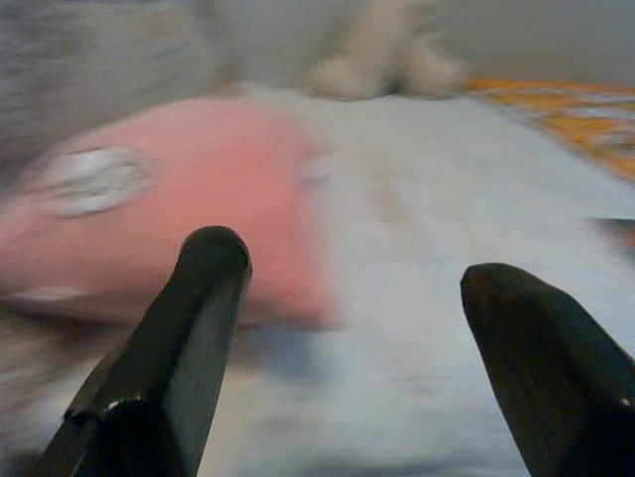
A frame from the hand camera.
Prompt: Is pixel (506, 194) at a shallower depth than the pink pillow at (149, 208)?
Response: no

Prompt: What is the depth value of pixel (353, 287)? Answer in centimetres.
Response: about 42.3 centimetres

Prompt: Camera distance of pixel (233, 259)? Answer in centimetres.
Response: about 9.1 centimetres

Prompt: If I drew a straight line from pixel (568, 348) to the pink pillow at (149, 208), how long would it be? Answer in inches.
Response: about 11.4 inches

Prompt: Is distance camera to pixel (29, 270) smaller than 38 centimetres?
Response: yes

